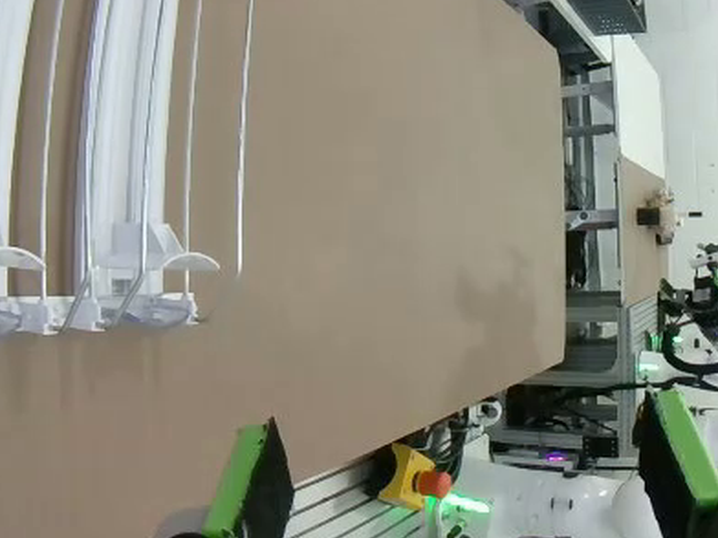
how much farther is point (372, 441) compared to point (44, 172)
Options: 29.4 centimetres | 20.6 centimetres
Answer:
29.4 centimetres
